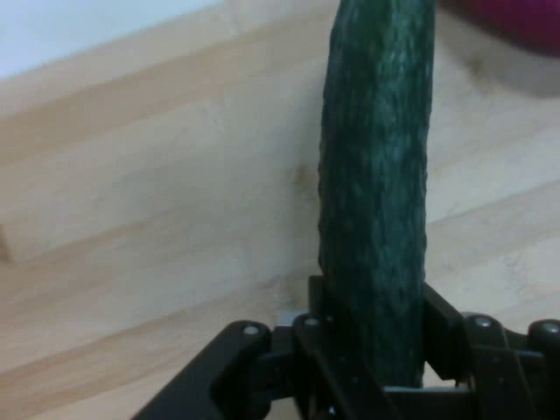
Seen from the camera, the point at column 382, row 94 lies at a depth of 14.8 cm.
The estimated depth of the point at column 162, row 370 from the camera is 25.6 cm.
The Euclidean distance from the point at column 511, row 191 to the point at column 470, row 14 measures 9.1 cm.
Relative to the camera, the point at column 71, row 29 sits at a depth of 27.2 cm.
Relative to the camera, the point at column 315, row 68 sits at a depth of 26.6 cm.
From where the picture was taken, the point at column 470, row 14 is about 26.6 cm away.
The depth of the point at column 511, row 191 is 25.9 cm.
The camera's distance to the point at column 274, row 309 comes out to 25.7 cm.
